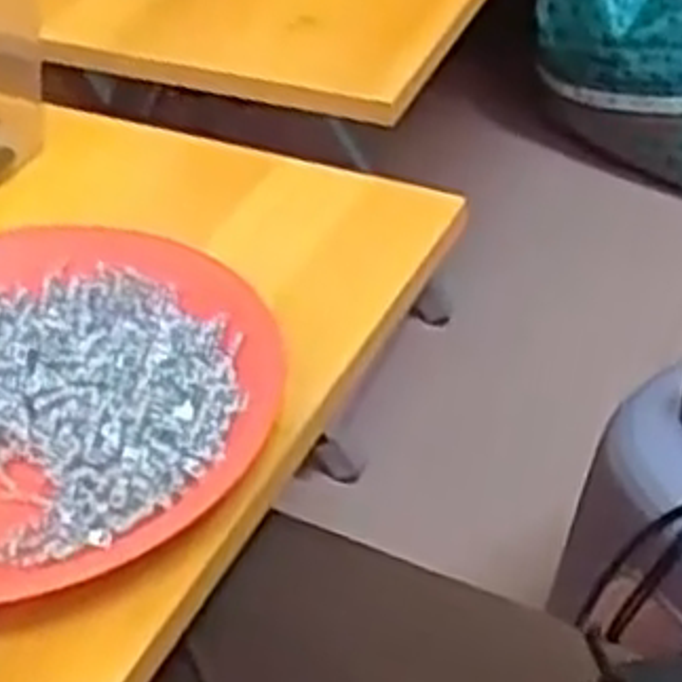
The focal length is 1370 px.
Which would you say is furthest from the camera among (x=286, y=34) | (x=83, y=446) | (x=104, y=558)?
(x=286, y=34)

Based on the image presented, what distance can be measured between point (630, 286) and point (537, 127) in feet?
0.72

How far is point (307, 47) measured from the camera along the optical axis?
4.033 ft

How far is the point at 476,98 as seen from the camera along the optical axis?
4.949 feet

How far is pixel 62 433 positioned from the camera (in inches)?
19.49

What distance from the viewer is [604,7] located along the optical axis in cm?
140.3

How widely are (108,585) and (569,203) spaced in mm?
1090

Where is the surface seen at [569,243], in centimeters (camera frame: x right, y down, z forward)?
(23.7, -10.1, 141.6)

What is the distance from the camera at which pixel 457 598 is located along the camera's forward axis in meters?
0.52

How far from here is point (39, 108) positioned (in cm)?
67.8

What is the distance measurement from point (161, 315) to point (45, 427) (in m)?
0.07

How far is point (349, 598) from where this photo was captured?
0.51 meters

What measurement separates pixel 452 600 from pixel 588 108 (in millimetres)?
1020

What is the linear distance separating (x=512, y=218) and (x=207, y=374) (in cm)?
96.2

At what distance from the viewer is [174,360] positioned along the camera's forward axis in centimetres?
51.5

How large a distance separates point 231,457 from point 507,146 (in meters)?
1.10

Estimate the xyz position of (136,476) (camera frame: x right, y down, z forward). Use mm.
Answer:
(-70, 46, 471)

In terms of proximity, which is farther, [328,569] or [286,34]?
[286,34]

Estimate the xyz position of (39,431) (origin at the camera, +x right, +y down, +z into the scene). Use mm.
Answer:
(-110, 33, 500)

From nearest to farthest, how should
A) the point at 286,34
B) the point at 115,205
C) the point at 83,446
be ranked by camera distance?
the point at 83,446
the point at 115,205
the point at 286,34

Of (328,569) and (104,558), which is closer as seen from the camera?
(104,558)

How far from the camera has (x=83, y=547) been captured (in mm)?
453
